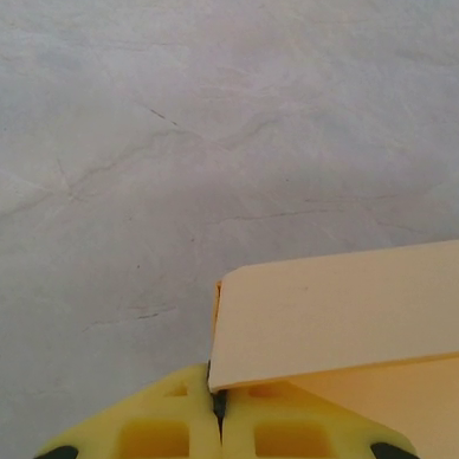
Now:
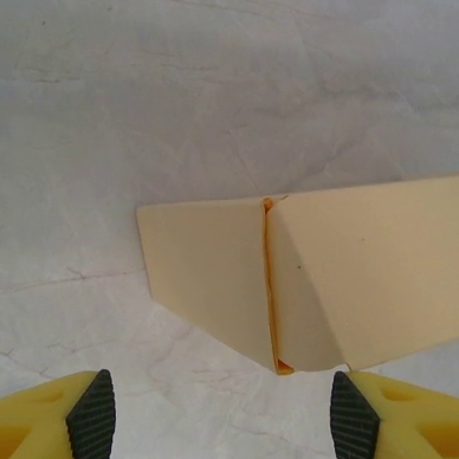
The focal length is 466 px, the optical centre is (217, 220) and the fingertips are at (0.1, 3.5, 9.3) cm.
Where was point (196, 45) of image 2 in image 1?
[277, 251]
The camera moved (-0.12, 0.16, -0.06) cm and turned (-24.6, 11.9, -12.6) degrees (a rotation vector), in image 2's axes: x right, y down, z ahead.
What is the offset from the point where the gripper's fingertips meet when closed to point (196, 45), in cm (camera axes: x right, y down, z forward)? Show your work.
Same point in image 1: (277, 251)
Lens distortion: small
Without the rotation = (277, 251) rotated by (24.6, -11.9, 12.6) degrees = (194, 47)
Shift in x = 194 - 196 = -2 px, too small to triangulate
Depth by eye ≈ 21.4 cm
Right of the camera = (x - centre x) · depth / focal length = (196 - 217) · 21.4 / 466 = -1.0 cm
Down from the camera = (y - centre y) · depth / focal length = (45 - 220) · 21.4 / 466 = -8.0 cm
Offset = (right, down, depth) - fingertips = (-1.0, -8.0, 21.4) - (0.1, 3.5, 9.3) = (-1.1, -11.5, 12.1) cm
Would closing now pinch that exact spot? no
